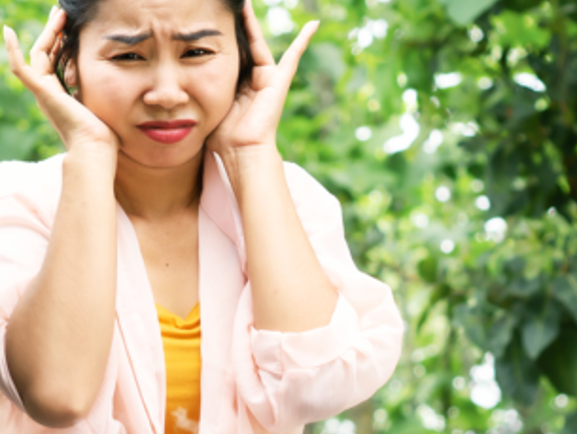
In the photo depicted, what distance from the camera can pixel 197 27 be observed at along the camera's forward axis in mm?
1381

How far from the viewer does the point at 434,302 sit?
10.5ft

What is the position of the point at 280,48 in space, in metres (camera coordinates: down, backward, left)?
(-0.58, -3.75, 0.03)

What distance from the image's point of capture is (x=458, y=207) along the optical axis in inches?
156

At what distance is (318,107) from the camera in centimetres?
465

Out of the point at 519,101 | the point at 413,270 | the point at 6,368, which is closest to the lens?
the point at 6,368

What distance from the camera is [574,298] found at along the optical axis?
277 centimetres

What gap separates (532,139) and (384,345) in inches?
69.0

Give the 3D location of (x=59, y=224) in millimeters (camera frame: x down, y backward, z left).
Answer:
(9, -1317, 284)

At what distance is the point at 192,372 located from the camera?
138cm

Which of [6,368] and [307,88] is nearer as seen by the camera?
[6,368]

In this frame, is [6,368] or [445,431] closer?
[6,368]

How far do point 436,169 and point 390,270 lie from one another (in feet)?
1.21

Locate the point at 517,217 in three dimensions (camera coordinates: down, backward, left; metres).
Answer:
(0.00, -3.06, -0.63)

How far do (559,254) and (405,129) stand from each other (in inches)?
33.0

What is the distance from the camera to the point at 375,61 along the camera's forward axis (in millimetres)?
3508

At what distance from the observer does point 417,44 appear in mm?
3168

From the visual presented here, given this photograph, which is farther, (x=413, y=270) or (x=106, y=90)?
(x=413, y=270)

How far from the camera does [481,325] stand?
2.99 m

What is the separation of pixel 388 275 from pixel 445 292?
29.3 inches

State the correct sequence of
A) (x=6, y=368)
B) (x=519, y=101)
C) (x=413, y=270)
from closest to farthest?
(x=6, y=368), (x=519, y=101), (x=413, y=270)

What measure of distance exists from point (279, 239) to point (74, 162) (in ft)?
0.92

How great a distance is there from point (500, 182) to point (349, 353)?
1738 mm
